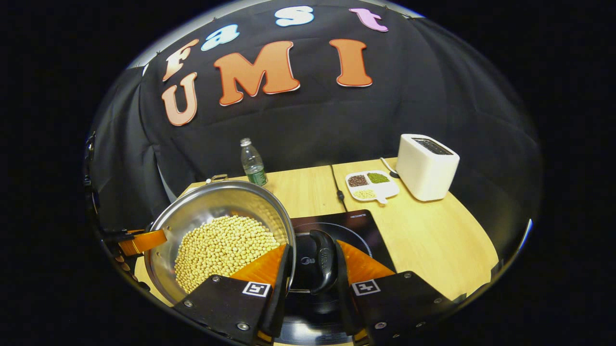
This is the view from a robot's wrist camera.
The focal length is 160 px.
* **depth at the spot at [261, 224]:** 8.6 inches
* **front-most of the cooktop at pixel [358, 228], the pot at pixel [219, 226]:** The pot
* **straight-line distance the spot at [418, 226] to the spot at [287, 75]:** 28.3 inches
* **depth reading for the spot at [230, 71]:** 17.5 inches
